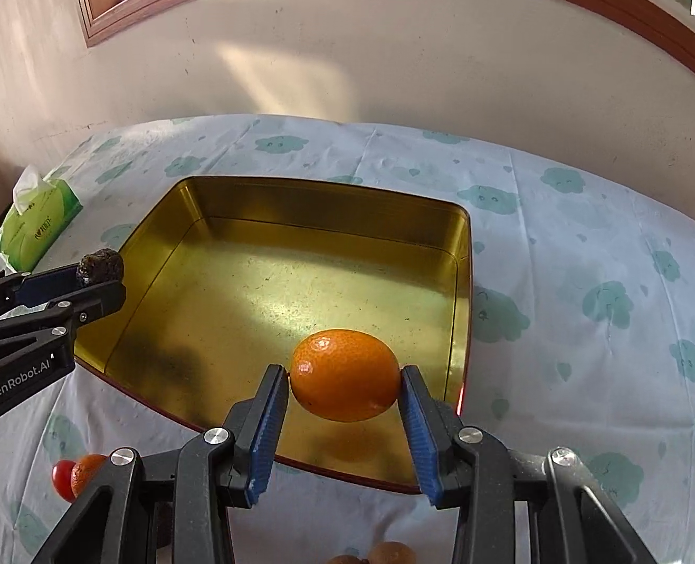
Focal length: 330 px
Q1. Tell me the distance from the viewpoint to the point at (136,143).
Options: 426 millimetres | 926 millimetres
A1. 426 millimetres

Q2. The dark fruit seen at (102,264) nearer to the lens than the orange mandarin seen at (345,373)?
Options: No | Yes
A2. No

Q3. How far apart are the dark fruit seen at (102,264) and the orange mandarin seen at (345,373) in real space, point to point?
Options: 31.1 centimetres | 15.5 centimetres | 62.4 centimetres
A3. 15.5 centimetres

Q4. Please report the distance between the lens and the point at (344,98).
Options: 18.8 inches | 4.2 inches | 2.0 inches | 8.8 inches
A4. 18.8 inches

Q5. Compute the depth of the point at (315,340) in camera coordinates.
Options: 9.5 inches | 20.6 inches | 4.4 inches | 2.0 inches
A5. 4.4 inches

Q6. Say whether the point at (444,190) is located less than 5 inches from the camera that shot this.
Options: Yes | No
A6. No

